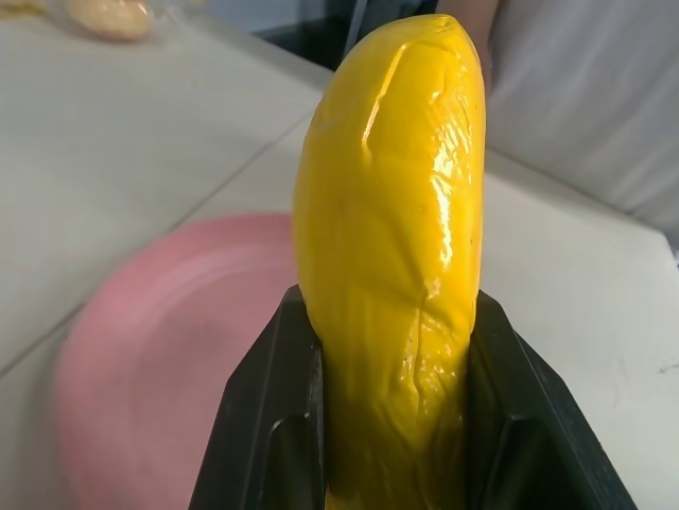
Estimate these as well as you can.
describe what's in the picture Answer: A black gripper holds a shiny, wrinkled yellow object upright above a pale surface with a pink plate on it.
Is it more than 4 inches from the camera to the point at [418, 108]? Answer: Nope
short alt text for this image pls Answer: Gripper holding a glossy yellow object
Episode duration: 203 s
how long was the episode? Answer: 203 s
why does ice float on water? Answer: Ice is less dense than liquid water.
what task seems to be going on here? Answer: Picking or placing a yellow object
Please tell me whether the point at [159, 316] or the point at [362, 488] is farther from the camera. Answer: The point at [159, 316]
The banana at [393, 267]: less than 3 inches from camera? Answer: Yep
What is the depth value of the plate at [160, 372]? (Unit: inches) A rough figure will do. Don't use digits. Answer: Seven inches
